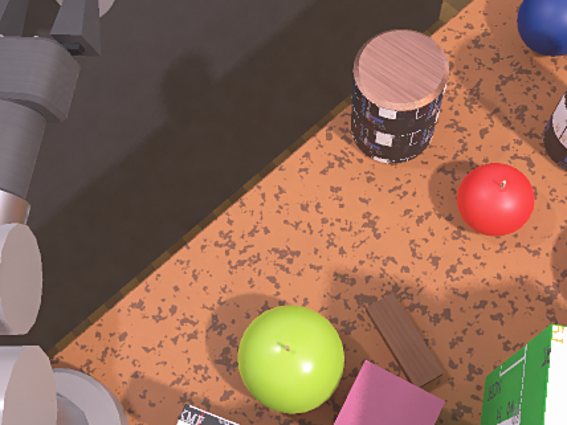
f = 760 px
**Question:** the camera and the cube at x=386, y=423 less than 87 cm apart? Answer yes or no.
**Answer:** yes

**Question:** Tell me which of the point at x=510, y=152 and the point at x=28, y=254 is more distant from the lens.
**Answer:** the point at x=510, y=152

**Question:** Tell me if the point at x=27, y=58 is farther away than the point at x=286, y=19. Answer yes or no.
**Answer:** no

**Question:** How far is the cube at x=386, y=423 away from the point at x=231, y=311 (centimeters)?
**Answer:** approx. 16.7 cm

